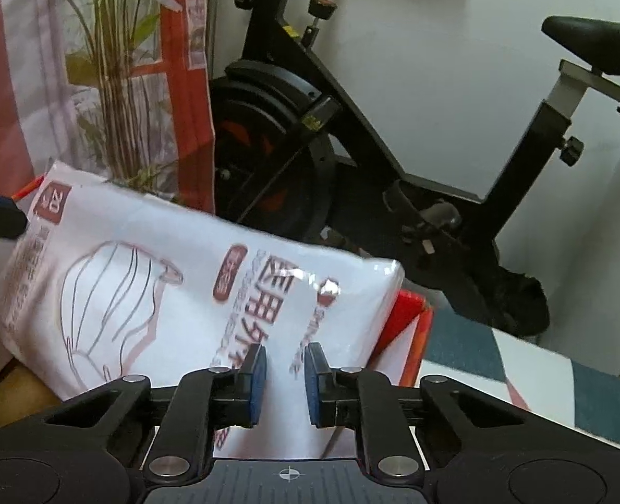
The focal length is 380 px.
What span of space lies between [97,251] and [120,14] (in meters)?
0.513

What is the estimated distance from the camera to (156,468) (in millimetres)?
54

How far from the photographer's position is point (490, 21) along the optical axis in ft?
2.357

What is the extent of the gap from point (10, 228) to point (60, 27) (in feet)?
1.431

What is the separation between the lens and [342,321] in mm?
151

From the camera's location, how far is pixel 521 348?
340 millimetres

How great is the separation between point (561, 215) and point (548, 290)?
24.7 centimetres

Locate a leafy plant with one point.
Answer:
(121, 52)

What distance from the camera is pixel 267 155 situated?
2.841 ft

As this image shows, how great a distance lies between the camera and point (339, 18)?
0.888 m

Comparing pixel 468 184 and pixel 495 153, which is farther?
pixel 468 184

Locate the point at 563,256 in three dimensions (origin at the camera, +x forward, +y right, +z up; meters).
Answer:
(0.932, 0.716, -0.010)

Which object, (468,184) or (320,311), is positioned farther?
(468,184)

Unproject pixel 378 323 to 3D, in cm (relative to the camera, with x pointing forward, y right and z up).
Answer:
(15.4, 2.8, -2.8)

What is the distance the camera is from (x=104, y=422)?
64 millimetres

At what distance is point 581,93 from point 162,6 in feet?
2.371

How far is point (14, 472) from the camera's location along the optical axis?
4.2 cm

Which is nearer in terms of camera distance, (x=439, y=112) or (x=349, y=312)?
(x=349, y=312)
